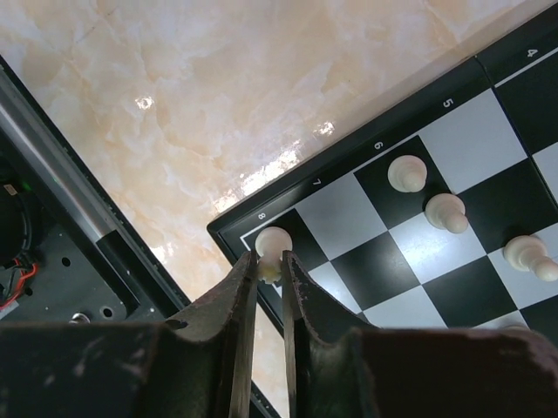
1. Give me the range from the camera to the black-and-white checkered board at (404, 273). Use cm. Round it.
About 16cm
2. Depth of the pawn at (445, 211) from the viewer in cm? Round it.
About 14cm
